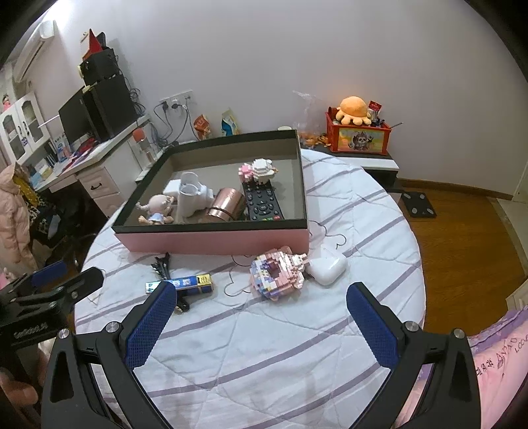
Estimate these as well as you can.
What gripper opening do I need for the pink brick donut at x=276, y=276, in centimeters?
6.4
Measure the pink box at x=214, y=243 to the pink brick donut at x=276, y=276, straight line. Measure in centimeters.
8.4
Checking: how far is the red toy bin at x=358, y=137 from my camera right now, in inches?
34.1
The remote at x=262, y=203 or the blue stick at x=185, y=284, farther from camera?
remote
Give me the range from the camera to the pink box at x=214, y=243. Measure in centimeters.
24.0
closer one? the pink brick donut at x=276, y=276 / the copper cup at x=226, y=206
pink brick donut
